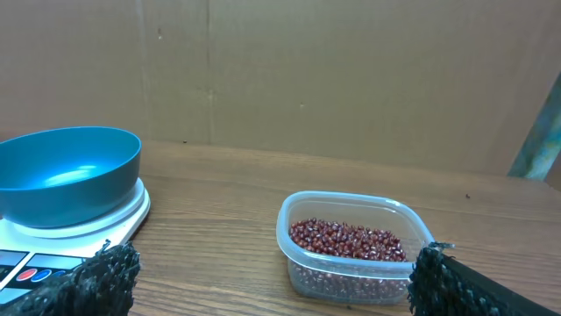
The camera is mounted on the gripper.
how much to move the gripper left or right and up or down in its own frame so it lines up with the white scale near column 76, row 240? You'd move 22.5 cm left and 14.4 cm down.
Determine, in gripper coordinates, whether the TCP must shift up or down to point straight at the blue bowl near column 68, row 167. You'd move down.
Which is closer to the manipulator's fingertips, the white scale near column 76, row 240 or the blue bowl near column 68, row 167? The nearer one: the white scale.
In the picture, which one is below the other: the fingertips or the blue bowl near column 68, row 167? The fingertips appear below the blue bowl near column 68, row 167 in the picture.
